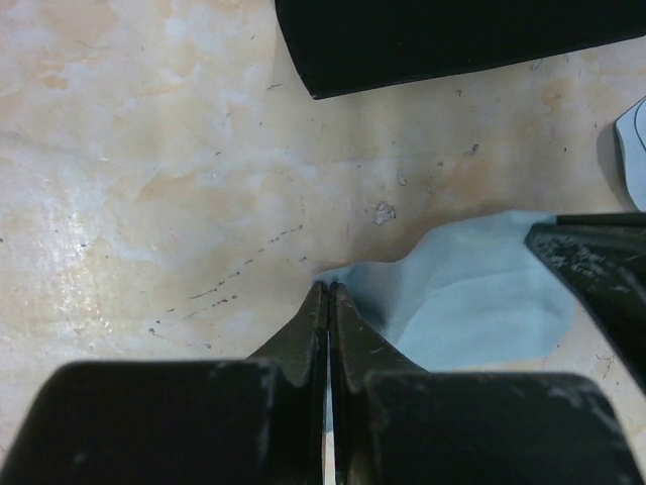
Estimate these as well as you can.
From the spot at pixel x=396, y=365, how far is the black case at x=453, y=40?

10.2 centimeters

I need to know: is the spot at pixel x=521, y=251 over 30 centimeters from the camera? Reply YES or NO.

NO

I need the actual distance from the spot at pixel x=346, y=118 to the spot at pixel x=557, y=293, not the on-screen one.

11.4 centimeters

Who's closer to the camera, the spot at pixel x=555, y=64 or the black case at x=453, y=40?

the black case at x=453, y=40

